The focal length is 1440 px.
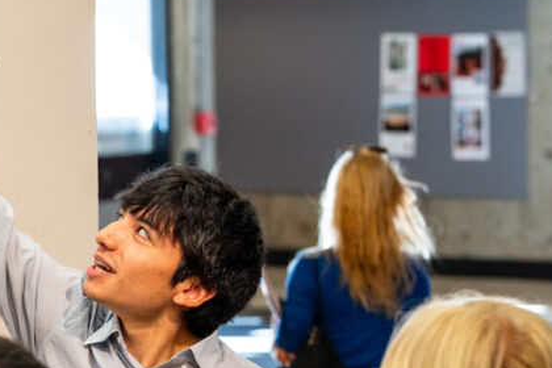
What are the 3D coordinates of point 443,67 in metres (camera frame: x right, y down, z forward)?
(1.43, -0.99, 12.58)

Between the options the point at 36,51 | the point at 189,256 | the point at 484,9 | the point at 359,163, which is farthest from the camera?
the point at 484,9

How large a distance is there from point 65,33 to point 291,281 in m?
1.75

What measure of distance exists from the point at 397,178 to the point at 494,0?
8346mm

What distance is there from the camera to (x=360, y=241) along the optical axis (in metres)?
4.23

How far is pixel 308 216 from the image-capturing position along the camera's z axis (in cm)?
1325

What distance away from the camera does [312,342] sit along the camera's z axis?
415 cm

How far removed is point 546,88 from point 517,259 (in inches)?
59.3

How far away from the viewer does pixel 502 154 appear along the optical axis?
41.2ft

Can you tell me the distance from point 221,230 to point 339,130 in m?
10.9

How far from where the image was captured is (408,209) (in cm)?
435

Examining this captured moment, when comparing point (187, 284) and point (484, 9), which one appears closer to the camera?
point (187, 284)

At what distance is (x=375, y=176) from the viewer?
4316 millimetres

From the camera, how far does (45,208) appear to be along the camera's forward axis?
2.64 m

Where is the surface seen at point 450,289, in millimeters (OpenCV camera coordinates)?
(1446, 885, 12104)

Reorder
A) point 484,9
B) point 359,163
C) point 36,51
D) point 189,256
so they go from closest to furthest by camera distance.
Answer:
point 189,256 → point 36,51 → point 359,163 → point 484,9

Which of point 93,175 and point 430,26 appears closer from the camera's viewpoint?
point 93,175

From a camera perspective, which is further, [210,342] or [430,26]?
[430,26]

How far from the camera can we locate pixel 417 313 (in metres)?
1.64

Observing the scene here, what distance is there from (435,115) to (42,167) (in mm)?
10222

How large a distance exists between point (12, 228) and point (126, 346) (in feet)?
0.88

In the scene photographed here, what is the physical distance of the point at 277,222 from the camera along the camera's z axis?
1344 cm

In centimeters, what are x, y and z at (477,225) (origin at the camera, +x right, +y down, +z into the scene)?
(176, 37, 1276)
